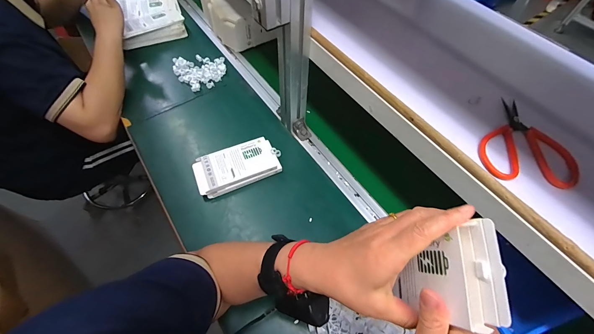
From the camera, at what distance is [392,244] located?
0.240 meters

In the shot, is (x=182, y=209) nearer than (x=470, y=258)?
No

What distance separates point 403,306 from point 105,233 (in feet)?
4.031

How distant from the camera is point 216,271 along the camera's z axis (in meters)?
0.349

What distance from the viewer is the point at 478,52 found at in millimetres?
515

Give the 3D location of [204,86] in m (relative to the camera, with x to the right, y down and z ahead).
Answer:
(-0.226, -0.195, 0.665)

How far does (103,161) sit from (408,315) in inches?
36.21

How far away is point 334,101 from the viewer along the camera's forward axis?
627mm

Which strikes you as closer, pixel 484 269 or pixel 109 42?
pixel 484 269

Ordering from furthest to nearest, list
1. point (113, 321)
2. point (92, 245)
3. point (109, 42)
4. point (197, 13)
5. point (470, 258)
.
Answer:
point (92, 245) → point (197, 13) → point (109, 42) → point (470, 258) → point (113, 321)

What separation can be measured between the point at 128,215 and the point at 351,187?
100.0 cm

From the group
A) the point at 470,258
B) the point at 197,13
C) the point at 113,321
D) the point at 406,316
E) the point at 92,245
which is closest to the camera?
the point at 113,321

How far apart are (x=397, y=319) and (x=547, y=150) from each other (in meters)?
0.264

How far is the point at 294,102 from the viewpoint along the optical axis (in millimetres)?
539

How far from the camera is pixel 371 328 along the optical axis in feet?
1.318

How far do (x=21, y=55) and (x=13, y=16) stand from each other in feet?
0.474

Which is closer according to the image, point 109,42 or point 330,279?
point 330,279

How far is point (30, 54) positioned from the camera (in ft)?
1.745

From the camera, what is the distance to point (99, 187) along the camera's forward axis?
115.7cm

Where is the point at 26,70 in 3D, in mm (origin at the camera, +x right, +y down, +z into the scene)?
(-537, -191, 542)

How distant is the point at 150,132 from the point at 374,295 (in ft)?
1.810

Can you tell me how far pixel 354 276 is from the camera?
0.246 metres

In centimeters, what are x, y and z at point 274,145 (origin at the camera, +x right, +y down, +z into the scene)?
(-4.9, -4.6, 58.3)
